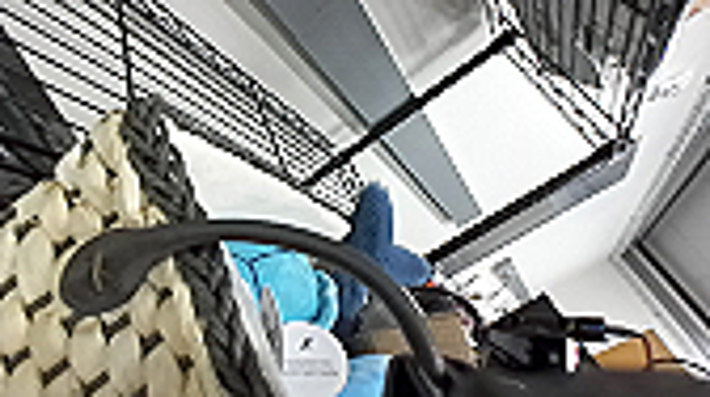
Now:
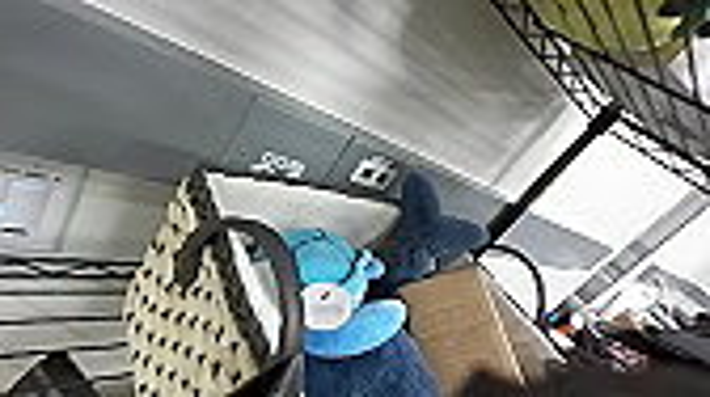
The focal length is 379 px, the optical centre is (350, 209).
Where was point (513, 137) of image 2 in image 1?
[433, 32]
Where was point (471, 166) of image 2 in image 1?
[393, 44]
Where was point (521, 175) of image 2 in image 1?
[430, 81]
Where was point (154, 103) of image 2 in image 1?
out of view
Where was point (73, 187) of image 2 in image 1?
out of view
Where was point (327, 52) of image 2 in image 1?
out of view
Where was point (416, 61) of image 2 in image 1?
out of view
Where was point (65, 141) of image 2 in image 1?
out of view
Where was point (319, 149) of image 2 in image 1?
out of view
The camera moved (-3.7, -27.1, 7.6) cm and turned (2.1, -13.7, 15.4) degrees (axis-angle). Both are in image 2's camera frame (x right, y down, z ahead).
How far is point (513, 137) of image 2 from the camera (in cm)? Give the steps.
Match in image 1: (433, 32)
Lens distortion: small
Corrected for the turn = (433, 32) rotated by (-2.1, 13.7, -15.4) degrees = (479, 8)
Shift in y = 8 - 137 = -129 px
Pixels from centre = 8 - 209 = -201 px
Depth = (focal length * move down - pixels from centre * move ahead) / shift = (379 * (-27.1) - (-201) * 7.6) / (-129) = (-10270.9 - (-1527.6)) / (-129) = -8743.3 / (-129) = 67.8 cm
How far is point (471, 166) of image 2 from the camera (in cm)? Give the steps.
Match in image 1: (393, 44)
Lens distortion: small
Corrected for the turn = (393, 44) rotated by (-2.1, 13.7, -15.4) degrees = (440, 36)
Shift in y = 36 - 166 = -130 px
Pixels from centre = 36 - 209 = -173 px
Depth = (focal length * move down - pixels from centre * move ahead) / shift = (379 * (-27.1) - (-173) * 7.6) / (-130) = (-10270.9 - (-1314.8)) / (-130) = -8956.1 / (-130) = 68.9 cm
